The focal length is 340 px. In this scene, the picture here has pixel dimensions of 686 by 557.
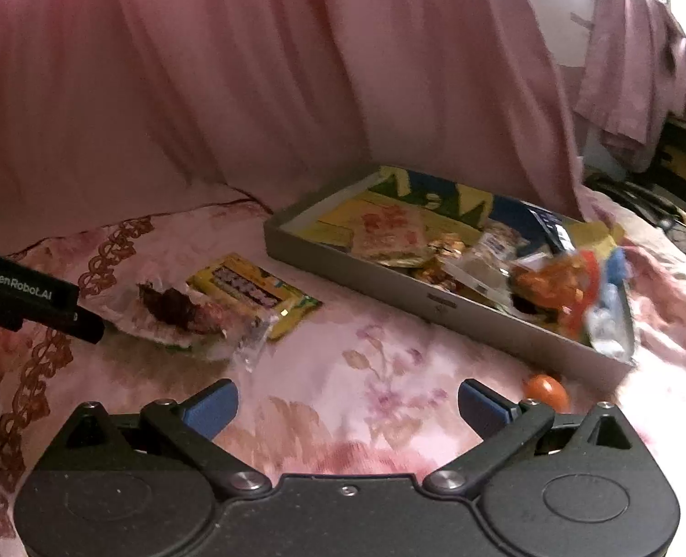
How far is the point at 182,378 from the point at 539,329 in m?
0.252

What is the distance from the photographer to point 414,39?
380 mm

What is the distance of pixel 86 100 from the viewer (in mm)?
364

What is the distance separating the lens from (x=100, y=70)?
1.143 ft

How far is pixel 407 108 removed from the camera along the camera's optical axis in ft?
1.432

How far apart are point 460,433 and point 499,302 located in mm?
113

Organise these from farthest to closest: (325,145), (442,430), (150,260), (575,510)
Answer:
(325,145), (150,260), (442,430), (575,510)

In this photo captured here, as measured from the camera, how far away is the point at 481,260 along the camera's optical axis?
0.870 feet

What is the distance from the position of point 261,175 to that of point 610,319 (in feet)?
1.519

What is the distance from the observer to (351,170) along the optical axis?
0.492 metres

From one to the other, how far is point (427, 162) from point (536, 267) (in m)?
0.270

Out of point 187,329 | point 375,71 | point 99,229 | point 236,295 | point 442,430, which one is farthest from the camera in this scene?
point 375,71

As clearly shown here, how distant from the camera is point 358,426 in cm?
19.2

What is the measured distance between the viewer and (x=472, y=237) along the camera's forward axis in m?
0.386

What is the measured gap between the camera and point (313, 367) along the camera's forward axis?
0.226 meters

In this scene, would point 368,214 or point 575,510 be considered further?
point 368,214

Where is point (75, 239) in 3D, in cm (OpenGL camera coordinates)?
(-32.6, 5.3, -32.2)

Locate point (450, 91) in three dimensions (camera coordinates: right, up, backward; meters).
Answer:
(0.153, 0.273, -0.425)

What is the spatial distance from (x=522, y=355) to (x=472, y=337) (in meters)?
0.043

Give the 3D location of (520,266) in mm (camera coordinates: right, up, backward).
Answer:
(158, 13, -276)

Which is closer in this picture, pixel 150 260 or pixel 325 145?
pixel 150 260

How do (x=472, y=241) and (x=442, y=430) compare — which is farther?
(x=472, y=241)
